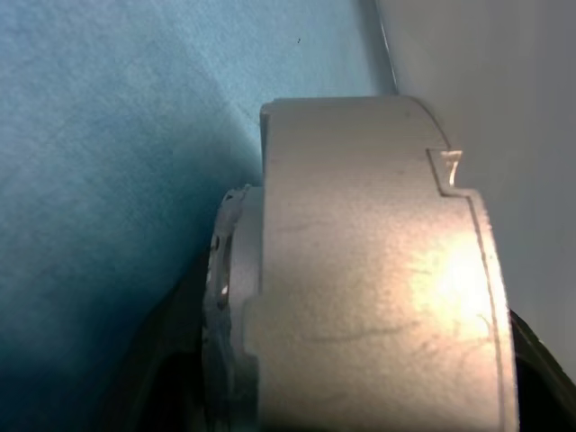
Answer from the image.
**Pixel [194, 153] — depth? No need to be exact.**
~10 centimeters

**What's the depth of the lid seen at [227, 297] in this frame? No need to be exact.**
~6 centimeters

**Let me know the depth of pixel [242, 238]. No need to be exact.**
~7 centimeters

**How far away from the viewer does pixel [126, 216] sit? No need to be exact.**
~8 centimeters

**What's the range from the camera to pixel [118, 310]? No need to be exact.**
~8 centimeters

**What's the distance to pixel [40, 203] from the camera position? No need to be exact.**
~6 centimeters

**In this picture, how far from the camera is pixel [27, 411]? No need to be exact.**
~6 centimeters

